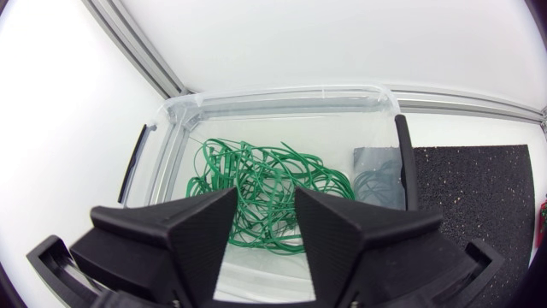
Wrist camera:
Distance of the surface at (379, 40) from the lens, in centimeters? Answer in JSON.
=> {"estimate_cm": 25}
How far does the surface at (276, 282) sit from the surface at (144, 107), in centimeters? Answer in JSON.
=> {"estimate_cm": 40}
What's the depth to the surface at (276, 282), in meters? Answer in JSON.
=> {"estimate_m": 0.24}
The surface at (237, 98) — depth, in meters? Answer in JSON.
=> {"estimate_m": 0.39}
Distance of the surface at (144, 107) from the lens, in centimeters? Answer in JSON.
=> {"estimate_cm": 34}
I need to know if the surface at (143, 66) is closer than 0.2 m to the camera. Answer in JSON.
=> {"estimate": false}
